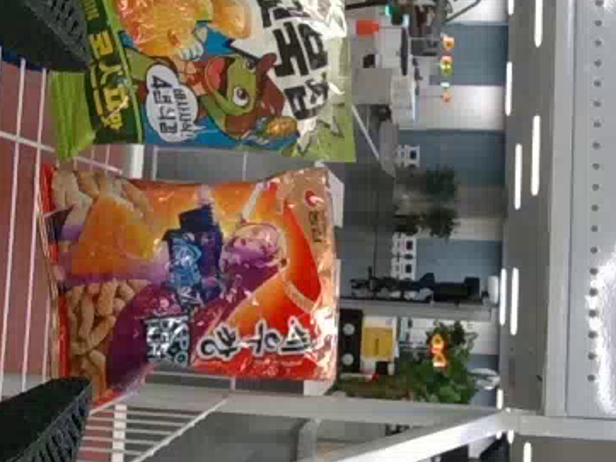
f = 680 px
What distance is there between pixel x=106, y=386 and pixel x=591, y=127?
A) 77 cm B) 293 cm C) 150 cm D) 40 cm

D)

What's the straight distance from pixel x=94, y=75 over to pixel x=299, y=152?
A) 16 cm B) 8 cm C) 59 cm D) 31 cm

A)

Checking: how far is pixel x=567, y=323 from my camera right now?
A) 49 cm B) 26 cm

A)

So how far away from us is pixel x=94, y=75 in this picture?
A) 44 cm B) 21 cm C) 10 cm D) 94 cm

A)

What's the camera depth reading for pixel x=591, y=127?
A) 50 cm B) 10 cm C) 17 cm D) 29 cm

A)

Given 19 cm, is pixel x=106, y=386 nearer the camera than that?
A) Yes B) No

B)

